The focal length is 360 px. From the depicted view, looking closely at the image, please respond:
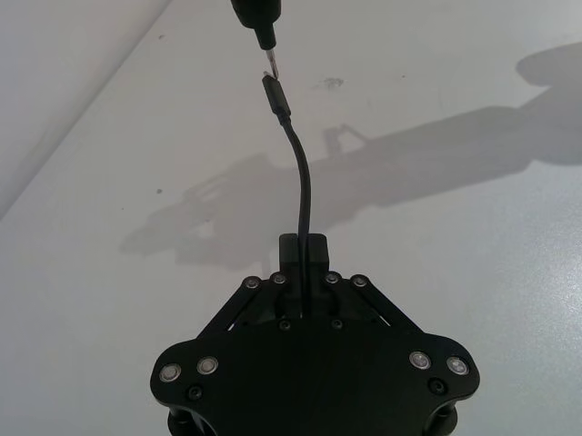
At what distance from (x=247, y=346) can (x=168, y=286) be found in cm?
18.9

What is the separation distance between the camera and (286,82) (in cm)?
37.2

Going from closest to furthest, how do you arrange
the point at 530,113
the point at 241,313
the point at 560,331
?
the point at 241,313, the point at 560,331, the point at 530,113

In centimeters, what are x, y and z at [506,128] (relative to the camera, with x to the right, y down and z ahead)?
(17.2, -7.2, 28.2)

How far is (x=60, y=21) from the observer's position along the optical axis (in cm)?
47.2

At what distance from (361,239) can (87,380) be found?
0.734ft

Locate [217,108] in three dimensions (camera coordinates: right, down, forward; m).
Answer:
(-0.079, -0.121, 0.390)

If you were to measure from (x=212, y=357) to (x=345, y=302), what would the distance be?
0.193ft

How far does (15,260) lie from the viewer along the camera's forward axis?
0.342m

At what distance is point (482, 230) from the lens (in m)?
0.240

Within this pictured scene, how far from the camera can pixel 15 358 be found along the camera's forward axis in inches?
10.99

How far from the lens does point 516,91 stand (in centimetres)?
29.9

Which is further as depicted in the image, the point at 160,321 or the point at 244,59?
the point at 244,59

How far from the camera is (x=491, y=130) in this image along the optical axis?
11.15 inches

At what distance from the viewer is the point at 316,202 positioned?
0.926 feet

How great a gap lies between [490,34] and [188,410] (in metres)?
0.405

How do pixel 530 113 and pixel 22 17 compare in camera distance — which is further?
pixel 22 17

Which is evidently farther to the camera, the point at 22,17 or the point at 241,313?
the point at 22,17

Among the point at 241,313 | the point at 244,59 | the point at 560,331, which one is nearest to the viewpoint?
the point at 241,313

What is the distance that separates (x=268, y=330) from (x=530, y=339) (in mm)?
175

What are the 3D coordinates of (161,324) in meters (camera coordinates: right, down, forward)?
(-0.094, 0.077, 0.261)

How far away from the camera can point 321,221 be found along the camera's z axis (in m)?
0.271

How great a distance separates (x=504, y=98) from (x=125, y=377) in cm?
36.8
